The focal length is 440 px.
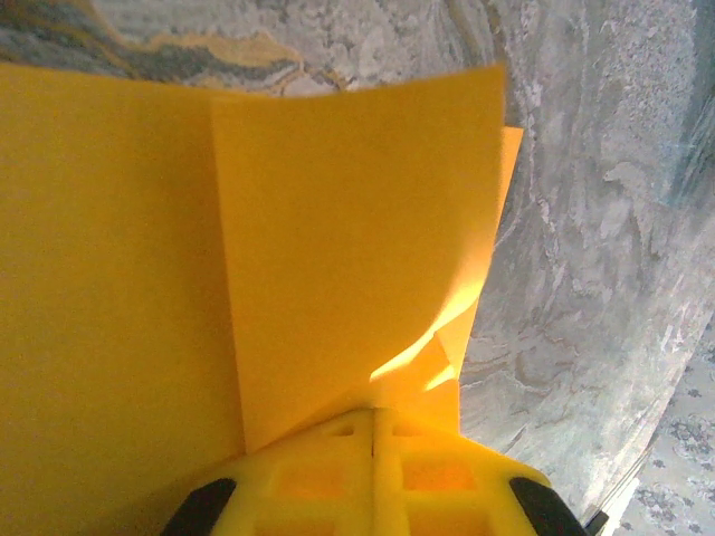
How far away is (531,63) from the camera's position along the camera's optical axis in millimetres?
86

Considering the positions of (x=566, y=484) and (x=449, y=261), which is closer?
(x=449, y=261)

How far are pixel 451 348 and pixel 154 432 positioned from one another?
0.217ft

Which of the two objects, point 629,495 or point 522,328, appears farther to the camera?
point 629,495

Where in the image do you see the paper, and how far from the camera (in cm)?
[346, 246], 6.6 cm

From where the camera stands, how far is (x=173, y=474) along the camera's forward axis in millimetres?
63

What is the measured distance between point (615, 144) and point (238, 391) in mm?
126

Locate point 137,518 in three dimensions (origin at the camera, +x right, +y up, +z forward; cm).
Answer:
(-3.2, -3.6, 6.2)

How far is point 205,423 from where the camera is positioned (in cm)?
6.4

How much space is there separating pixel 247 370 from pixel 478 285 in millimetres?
56

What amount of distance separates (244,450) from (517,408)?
115mm

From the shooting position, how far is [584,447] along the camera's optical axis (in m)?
0.269

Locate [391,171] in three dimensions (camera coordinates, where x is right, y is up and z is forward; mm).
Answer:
(4, 15, 65)

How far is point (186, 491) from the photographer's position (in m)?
0.066

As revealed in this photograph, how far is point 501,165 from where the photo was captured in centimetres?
8.6

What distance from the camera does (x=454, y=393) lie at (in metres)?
0.110

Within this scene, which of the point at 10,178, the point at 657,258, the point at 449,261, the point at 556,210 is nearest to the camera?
the point at 10,178

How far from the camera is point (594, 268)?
15.8cm
